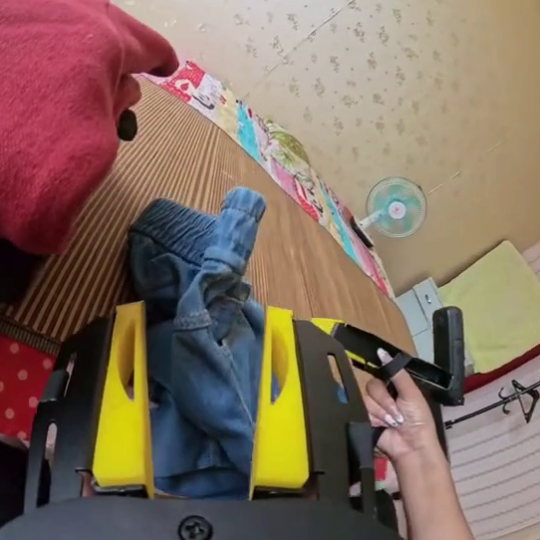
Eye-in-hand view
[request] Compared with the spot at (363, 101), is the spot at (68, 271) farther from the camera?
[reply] No.
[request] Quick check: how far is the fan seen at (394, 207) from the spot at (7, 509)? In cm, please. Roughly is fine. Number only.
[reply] 200
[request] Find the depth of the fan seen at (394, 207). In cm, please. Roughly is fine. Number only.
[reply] 173
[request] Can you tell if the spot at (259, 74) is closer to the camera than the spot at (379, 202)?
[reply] Yes.
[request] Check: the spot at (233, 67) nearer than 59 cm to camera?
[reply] No.
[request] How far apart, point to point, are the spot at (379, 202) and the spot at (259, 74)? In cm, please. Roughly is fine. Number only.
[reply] 105
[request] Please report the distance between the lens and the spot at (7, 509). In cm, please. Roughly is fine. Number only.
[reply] 10
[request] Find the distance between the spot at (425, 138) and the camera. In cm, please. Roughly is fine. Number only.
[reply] 173
